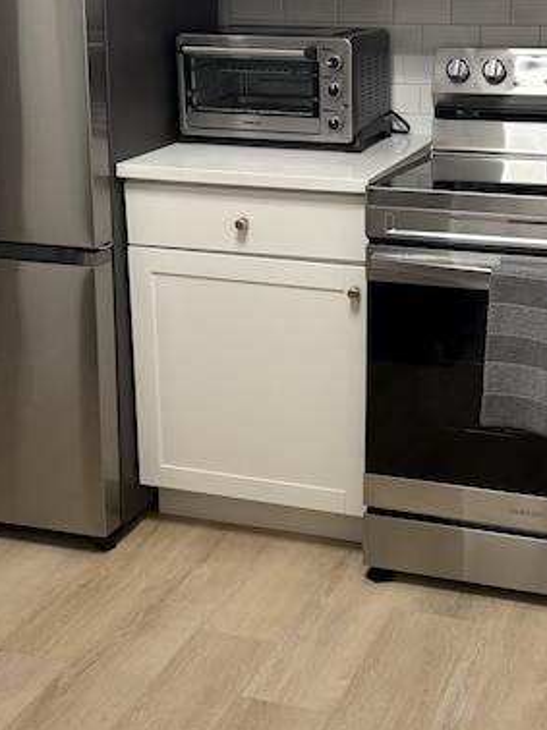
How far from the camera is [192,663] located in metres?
2.61

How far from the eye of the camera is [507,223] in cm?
253

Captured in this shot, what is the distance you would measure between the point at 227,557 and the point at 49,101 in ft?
3.79

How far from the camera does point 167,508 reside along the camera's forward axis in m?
3.24

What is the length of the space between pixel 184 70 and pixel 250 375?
78 cm

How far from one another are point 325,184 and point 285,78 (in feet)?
1.39

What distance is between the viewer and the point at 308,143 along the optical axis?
3000mm

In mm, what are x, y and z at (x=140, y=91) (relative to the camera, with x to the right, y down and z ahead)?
(-318, -654, 2948)

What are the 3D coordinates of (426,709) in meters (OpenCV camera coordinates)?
(0.30, 0.67, 2.42)

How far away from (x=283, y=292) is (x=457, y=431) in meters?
0.52

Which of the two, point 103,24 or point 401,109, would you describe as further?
point 401,109

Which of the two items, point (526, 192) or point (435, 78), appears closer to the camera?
point (526, 192)

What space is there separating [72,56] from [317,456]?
108 cm

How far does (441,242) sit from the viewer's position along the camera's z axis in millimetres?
2597

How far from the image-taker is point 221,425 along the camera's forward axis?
3032 millimetres

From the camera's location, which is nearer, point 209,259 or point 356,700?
point 356,700

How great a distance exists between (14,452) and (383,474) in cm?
92

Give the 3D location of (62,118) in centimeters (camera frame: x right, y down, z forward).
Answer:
(-47, -55, 278)

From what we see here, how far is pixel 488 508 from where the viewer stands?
275cm

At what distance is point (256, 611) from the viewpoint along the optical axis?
2.80 metres

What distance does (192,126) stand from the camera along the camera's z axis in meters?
3.12
